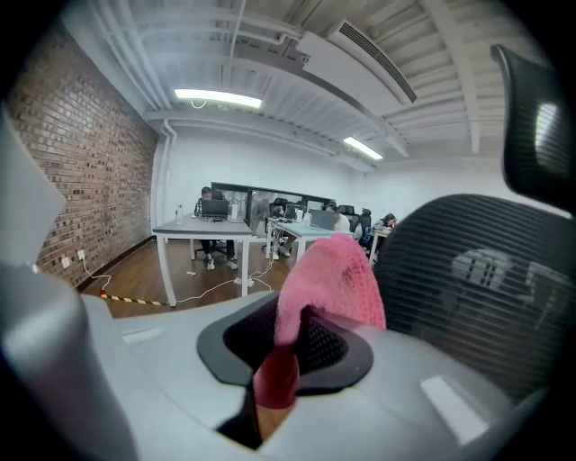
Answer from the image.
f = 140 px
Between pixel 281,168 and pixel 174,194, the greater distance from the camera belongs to pixel 281,168.
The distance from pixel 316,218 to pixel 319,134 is 9 feet.
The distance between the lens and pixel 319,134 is 10 feet.
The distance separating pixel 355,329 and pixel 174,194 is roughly 11 feet.
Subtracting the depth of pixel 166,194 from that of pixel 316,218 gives -2 feet.
